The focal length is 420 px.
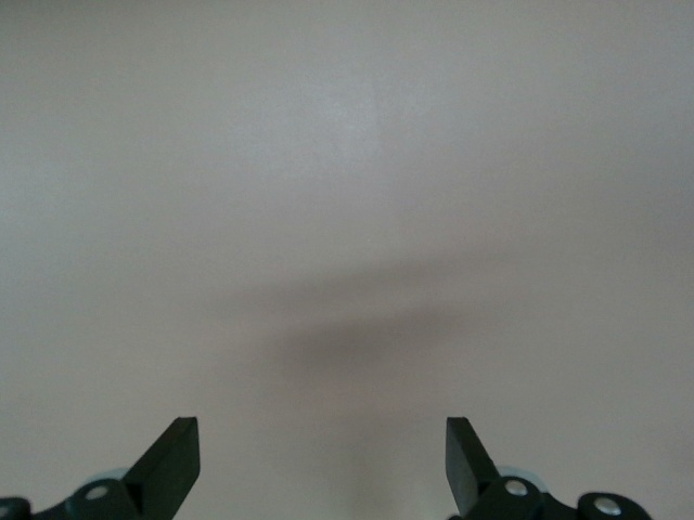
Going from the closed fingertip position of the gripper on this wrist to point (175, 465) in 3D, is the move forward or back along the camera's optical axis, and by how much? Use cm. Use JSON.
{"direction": "back", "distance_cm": 3.4}

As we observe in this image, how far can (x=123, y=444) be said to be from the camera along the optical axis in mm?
611

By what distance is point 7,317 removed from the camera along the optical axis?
576 mm

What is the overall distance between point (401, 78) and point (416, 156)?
0.095 metres

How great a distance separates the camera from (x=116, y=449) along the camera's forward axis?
2.010 feet

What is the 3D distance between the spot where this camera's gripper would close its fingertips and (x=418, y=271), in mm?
407

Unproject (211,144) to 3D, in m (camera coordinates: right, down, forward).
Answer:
(-0.174, -0.152, 0.528)

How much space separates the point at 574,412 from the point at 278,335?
1.411 ft

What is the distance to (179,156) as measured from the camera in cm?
53.1

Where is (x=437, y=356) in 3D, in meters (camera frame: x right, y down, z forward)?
(0.120, 0.127, 0.577)

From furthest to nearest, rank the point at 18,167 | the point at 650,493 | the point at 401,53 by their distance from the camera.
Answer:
the point at 650,493
the point at 18,167
the point at 401,53

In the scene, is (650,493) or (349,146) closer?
(349,146)

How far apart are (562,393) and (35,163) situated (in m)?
0.770

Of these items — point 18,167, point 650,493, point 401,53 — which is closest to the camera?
point 401,53

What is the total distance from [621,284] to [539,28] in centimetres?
34.1

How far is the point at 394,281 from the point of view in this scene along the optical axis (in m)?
0.558

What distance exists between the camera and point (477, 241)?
54.6 cm

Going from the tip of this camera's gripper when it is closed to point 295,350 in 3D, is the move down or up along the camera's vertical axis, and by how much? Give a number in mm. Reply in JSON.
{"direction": "down", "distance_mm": 56}

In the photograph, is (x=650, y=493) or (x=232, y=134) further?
(x=650, y=493)

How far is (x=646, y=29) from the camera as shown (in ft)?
1.622

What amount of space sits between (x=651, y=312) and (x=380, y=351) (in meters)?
0.368

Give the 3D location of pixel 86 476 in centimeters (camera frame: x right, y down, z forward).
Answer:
(-39.4, 31.6, 62.2)

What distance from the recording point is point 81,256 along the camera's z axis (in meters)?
0.558

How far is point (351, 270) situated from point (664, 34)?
46.8cm

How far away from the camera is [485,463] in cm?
11.6

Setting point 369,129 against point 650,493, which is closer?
point 369,129

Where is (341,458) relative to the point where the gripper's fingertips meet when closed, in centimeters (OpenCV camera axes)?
(-0.3, 22.1, 44.5)
